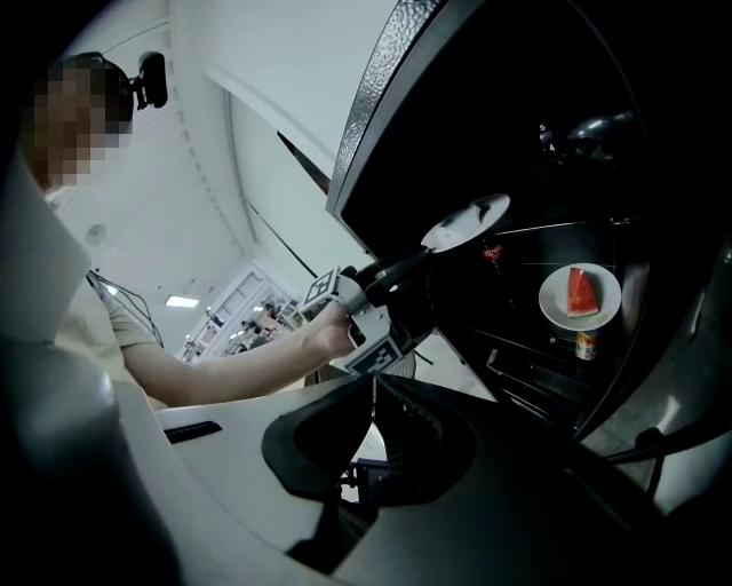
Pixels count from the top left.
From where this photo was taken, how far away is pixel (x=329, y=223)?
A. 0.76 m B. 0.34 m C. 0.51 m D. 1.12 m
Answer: D
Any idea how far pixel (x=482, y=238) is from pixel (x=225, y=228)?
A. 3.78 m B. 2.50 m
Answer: A
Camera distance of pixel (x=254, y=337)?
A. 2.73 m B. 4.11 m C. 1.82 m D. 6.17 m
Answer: B
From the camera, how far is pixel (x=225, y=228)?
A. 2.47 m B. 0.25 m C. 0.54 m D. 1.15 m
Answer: A
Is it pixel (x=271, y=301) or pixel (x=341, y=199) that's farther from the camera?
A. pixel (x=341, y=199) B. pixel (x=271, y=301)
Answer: B
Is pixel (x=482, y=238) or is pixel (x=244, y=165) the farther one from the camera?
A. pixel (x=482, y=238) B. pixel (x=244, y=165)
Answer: B
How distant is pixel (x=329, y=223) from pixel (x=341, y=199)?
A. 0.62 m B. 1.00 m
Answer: B
